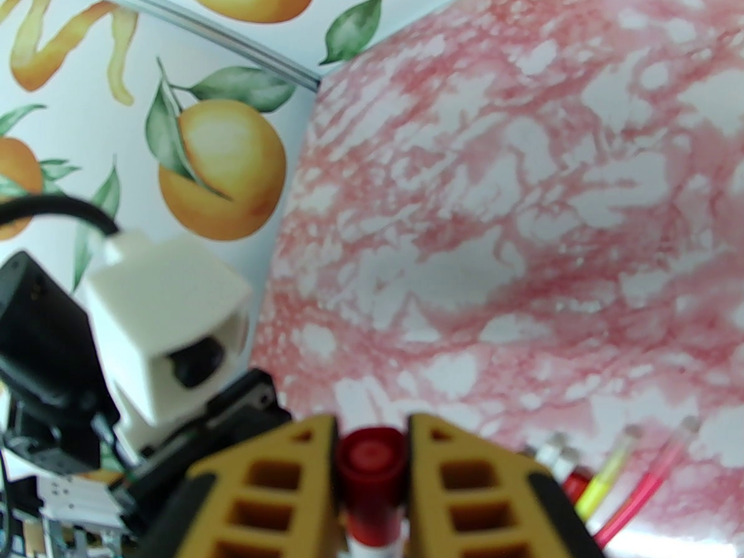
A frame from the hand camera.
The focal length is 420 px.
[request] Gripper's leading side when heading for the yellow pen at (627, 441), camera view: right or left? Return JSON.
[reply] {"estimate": "right"}
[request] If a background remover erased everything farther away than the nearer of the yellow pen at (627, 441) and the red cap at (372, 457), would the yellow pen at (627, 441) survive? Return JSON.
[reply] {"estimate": "no"}
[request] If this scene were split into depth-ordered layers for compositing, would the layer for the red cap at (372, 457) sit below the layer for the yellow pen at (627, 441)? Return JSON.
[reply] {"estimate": "no"}
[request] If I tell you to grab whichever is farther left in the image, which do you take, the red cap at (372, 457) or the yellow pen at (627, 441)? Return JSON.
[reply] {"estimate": "the red cap"}
